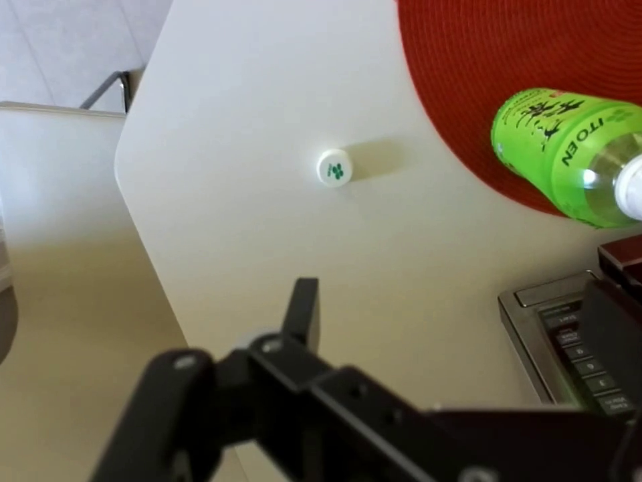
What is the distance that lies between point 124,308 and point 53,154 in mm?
245

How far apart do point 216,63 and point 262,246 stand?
158mm

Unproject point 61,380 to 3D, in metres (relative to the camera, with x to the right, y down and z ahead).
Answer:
(-0.403, 0.218, 0.803)

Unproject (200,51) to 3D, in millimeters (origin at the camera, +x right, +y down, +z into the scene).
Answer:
(-95, -150, 400)

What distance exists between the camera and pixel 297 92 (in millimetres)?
399

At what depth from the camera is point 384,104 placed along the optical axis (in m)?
0.393

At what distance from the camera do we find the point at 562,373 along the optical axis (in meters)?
0.303

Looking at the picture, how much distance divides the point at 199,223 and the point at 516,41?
0.305 metres

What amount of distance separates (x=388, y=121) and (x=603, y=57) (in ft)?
0.557

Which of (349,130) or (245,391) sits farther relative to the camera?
(349,130)

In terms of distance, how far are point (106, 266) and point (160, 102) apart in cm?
42.0

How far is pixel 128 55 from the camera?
1130mm

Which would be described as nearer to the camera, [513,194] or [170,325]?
[513,194]

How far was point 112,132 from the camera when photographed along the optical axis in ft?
2.245

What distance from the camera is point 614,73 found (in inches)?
14.20

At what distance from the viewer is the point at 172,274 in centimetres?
47.6

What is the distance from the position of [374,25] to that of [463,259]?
20.9 cm

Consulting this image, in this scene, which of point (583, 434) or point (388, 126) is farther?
point (388, 126)

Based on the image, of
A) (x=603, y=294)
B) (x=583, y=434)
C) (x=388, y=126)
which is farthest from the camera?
(x=388, y=126)

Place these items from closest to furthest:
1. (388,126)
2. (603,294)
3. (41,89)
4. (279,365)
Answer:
1. (279,365)
2. (603,294)
3. (388,126)
4. (41,89)

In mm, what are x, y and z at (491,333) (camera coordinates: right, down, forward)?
(161, 88, 452)

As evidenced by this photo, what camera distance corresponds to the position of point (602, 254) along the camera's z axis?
39.1 cm

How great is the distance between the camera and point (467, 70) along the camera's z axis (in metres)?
0.373
